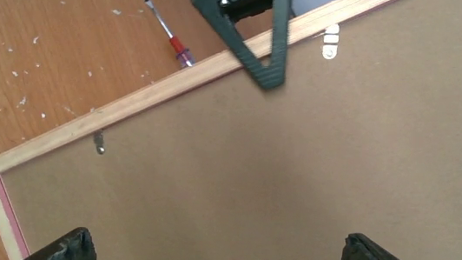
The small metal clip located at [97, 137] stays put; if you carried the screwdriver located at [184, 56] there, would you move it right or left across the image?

left

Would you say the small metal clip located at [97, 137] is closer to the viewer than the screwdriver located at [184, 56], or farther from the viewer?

closer

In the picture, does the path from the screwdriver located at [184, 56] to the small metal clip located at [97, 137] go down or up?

down

